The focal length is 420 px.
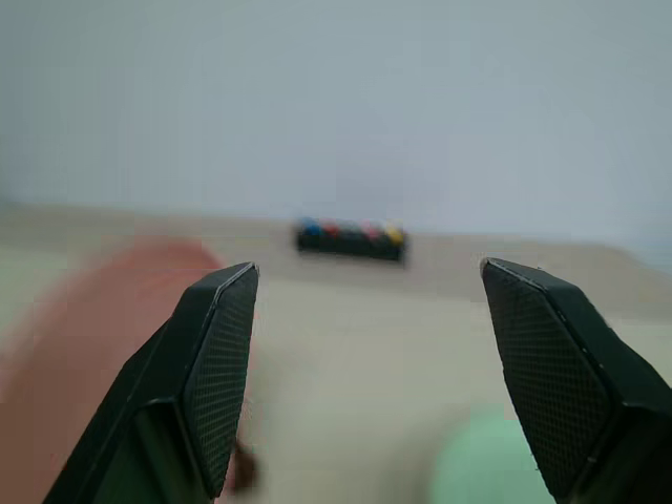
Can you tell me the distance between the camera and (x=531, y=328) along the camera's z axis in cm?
7.7

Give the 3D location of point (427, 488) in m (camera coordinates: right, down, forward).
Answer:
(0.063, 0.154, 0.267)

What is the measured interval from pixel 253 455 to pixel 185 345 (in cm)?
26.5

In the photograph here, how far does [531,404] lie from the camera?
7.8 cm

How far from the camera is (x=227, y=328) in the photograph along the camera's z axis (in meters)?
0.077

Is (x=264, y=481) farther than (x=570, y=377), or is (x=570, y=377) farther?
(x=264, y=481)

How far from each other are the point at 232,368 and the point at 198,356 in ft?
0.057

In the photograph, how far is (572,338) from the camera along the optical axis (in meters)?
0.066

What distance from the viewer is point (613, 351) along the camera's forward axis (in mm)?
63

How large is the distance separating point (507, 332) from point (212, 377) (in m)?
0.062

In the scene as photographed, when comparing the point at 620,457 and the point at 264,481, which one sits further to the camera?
the point at 264,481

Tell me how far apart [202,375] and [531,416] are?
0.061 m

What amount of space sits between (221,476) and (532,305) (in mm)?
64

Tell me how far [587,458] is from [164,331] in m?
0.069

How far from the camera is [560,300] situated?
0.072 metres

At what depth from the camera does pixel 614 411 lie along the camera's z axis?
0.187 feet

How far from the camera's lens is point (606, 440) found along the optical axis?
59 mm

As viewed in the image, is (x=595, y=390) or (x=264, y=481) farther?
(x=264, y=481)

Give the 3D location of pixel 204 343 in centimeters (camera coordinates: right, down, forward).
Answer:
(-2.0, 1.5, 6.6)

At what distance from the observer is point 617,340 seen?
0.210ft

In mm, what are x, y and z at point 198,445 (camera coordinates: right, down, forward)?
(-20, 30, 63)
